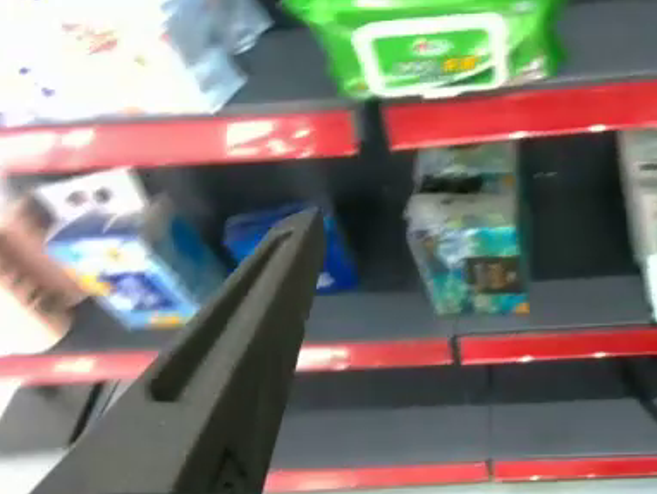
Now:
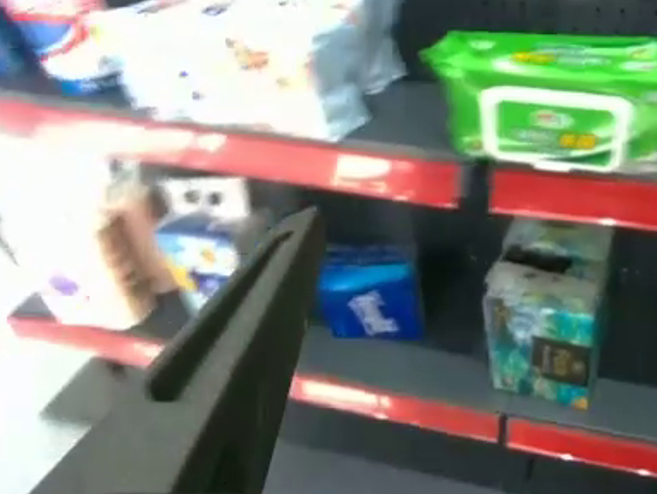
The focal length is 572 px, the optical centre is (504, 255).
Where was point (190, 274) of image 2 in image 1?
[100, 278]
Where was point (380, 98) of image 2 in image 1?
[252, 55]
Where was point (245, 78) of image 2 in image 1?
[96, 62]
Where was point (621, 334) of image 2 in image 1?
[546, 236]
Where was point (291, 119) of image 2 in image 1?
[162, 97]
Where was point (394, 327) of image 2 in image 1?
[328, 281]
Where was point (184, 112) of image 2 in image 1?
[37, 112]
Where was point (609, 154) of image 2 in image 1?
[492, 70]
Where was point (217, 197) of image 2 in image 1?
[105, 193]
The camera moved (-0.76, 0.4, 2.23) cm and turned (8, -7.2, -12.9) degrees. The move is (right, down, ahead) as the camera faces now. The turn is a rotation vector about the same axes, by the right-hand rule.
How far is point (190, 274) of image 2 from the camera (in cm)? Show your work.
Same point in image 1: (100, 278)
Lens distortion: small
Without the rotation = (100, 278) rotated by (-8, 7.2, 12.9) degrees = (194, 276)
Parallax in x = 194 - 190 = 4 px, too small to triangulate
Depth by eye ≈ 81.7 cm
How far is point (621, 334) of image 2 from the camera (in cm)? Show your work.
Same point in image 1: (546, 236)
Lens distortion: small
Without the rotation = (546, 236) rotated by (-8, 7.2, 12.9) degrees = (614, 334)
Parallax in x = 614 - 621 = -7 px, too small to triangulate
Depth by eye ≈ 85.9 cm
